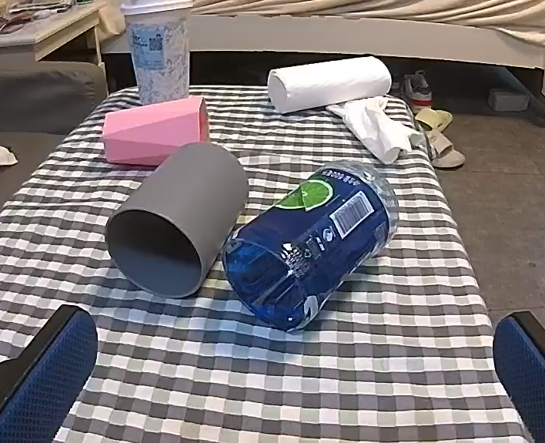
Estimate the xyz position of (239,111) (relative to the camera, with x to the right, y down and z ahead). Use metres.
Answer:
(-0.039, -0.130, 0.552)

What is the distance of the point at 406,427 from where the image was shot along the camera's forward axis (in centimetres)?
22.6

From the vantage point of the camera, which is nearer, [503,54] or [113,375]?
[113,375]

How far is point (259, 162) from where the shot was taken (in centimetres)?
45.4

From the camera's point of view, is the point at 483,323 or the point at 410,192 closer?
the point at 483,323

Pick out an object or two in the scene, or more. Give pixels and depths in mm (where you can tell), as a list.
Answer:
- tall lidded drink cup (157, 44): 500 mm
- paper roll (330, 82): 535 mm
- blue water bottle (311, 242)

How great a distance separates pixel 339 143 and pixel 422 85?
1438 mm

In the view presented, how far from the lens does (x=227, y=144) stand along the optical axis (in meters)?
0.49

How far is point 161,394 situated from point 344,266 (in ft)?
0.42

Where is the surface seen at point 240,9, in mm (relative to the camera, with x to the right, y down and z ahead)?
(-120, -742, 1554)

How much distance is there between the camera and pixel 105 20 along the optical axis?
61.29 inches

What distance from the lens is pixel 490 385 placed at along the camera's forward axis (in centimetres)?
24.2

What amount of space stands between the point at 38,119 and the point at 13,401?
1.06 metres

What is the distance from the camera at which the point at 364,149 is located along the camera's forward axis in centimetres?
47.4

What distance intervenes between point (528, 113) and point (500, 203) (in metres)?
0.80

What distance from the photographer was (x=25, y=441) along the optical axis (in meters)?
0.07

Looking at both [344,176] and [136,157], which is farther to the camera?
[136,157]

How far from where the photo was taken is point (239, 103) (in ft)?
1.88
